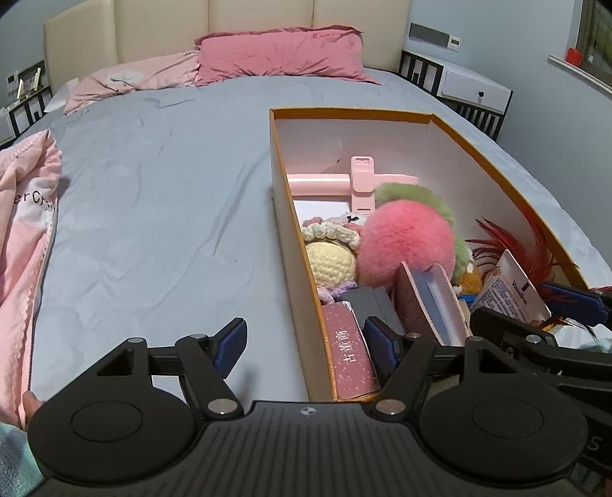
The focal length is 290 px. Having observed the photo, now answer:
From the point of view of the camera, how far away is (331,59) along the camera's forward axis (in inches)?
35.93

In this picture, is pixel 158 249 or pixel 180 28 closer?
pixel 158 249

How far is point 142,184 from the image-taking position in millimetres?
391

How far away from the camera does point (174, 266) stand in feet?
0.954

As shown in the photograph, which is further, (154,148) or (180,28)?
(180,28)

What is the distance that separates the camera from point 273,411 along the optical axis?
0.058 meters

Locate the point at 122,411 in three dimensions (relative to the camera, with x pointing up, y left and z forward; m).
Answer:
(-0.037, 0.042, 0.048)

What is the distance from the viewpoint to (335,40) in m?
0.915

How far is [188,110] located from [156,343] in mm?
611

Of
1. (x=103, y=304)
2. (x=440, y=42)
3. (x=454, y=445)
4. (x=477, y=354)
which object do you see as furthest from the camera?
(x=440, y=42)

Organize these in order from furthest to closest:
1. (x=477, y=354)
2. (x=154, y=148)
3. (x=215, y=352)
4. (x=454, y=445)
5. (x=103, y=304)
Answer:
(x=154, y=148) > (x=103, y=304) > (x=215, y=352) > (x=477, y=354) > (x=454, y=445)

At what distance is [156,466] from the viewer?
3.6 cm

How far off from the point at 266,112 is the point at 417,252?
57.5cm

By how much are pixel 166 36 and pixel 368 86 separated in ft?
2.722

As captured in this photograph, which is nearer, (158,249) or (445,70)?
(158,249)

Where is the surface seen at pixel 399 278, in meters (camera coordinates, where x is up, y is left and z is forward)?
(-0.017, -0.064, 0.182)

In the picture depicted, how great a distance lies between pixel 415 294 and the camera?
16.2cm

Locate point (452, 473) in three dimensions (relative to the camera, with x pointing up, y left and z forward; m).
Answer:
(-0.042, -0.028, 0.036)

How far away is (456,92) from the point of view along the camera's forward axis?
3.187 feet

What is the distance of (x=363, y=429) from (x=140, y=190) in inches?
17.56

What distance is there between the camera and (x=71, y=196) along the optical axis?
363mm

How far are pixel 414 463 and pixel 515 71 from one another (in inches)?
60.32
